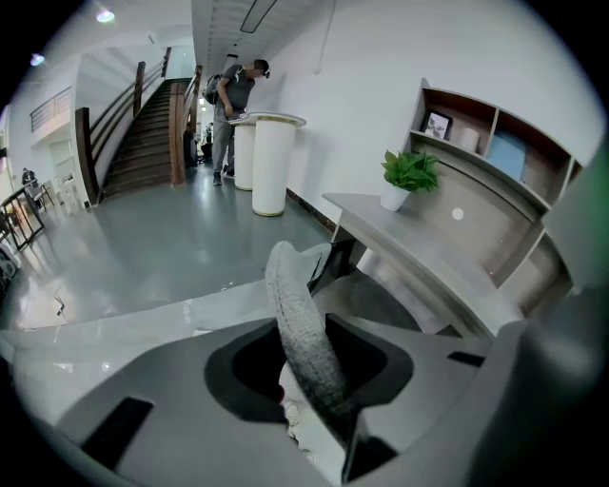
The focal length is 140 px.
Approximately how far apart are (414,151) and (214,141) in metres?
1.965

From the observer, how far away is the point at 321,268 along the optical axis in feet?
1.174

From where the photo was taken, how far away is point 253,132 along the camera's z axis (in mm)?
1161

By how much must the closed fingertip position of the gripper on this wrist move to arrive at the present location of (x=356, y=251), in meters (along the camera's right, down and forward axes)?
(0.264, -0.014, 0.616)

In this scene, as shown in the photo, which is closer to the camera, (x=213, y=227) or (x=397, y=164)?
(x=397, y=164)

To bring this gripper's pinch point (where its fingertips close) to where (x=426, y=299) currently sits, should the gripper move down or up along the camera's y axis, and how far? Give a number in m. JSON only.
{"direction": "down", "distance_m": 0.083}

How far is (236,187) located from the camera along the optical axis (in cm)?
155.9

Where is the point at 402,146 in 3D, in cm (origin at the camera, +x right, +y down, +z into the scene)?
(39.7, -39.6, 44.4)

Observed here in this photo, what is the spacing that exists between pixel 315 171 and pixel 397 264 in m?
1.051

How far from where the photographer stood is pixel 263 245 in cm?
84.4

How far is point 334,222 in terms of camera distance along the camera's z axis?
1.075 m

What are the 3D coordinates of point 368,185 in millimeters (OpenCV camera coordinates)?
(383, -347, 779)

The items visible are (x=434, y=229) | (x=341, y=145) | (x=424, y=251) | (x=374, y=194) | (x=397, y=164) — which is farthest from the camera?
(x=341, y=145)

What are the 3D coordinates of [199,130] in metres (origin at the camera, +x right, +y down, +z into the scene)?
(-4.425, -4.803, 4.307)

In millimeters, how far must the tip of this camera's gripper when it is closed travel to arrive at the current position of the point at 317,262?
222

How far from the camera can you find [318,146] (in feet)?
3.400

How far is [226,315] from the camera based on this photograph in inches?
20.54

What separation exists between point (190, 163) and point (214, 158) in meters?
1.600

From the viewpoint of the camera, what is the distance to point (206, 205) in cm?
109.9

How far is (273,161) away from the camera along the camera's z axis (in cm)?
91.0

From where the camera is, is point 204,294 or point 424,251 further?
point 204,294

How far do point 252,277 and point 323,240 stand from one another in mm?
554

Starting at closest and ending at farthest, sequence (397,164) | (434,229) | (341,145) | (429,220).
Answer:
1. (397,164)
2. (434,229)
3. (429,220)
4. (341,145)

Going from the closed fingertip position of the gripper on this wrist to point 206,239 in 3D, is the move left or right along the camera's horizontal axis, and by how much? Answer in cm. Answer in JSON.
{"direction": "left", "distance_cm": 60.9}

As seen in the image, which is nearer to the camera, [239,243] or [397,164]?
[397,164]

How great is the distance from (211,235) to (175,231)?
277mm

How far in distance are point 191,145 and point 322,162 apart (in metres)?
2.971
